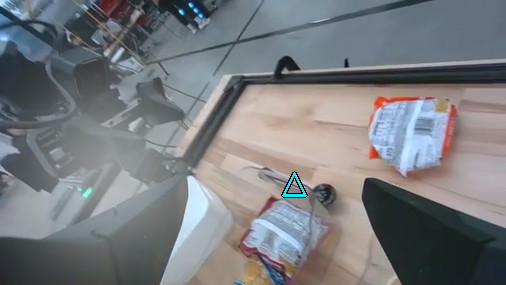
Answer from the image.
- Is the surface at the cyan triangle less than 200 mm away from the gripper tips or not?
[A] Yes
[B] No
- B
